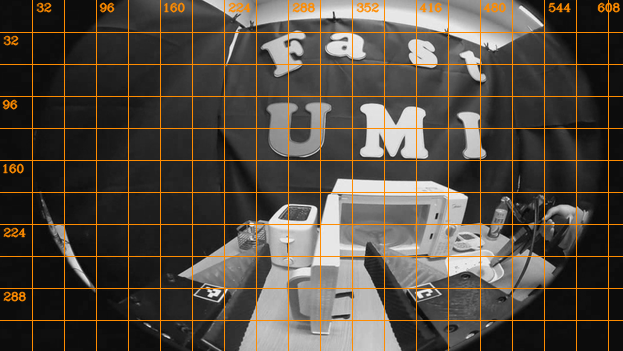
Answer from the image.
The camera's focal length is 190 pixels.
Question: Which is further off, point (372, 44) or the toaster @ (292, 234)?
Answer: The more distant is point (372, 44).

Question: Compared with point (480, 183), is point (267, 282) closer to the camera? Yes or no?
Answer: yes

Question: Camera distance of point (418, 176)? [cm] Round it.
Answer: Approximately 78cm.

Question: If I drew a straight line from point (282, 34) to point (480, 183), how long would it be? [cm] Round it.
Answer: Best guess: 142cm.

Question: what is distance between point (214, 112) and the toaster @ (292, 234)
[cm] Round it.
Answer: approx 75cm

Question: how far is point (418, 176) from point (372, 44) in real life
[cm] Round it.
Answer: That's roughly 82cm.

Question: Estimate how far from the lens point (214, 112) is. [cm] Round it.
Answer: It's about 79cm away.

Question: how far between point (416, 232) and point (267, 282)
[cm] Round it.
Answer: My estimate is 46cm.

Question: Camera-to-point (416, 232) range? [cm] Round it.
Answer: The depth is 51cm.

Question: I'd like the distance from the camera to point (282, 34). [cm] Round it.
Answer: It's 78cm away.

